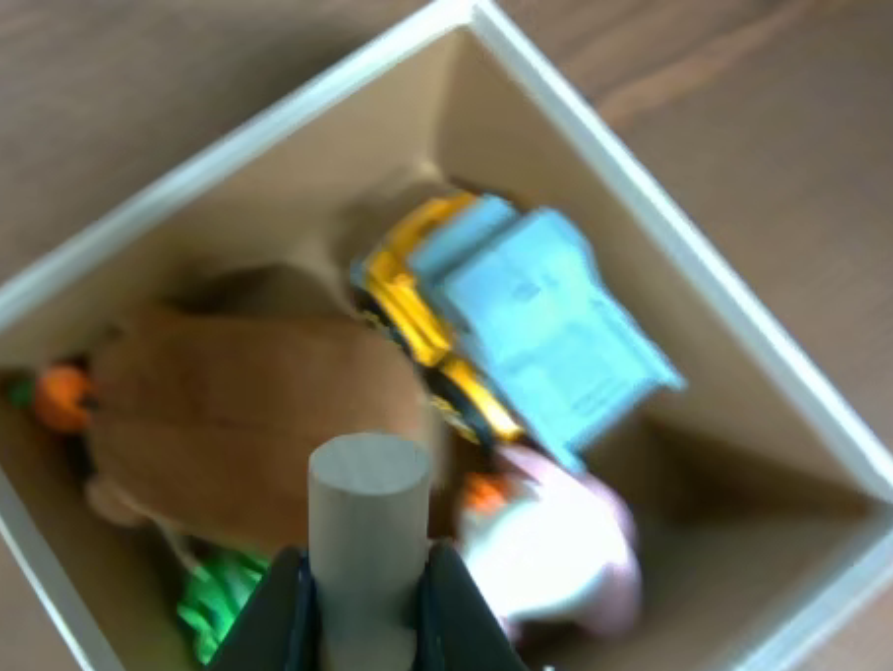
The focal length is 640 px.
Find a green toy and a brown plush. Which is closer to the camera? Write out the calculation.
Green toy: pixel (225, 581), depth ≈ 20.0 cm
Brown plush: pixel (229, 390), depth ≈ 17.9 cm
Comparison: 17.9 < 20.0
Answer: brown plush
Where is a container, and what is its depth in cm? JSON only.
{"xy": [785, 512], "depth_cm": 20.1}
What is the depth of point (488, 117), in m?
0.203
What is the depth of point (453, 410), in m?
0.230
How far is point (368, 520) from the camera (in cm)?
7.7
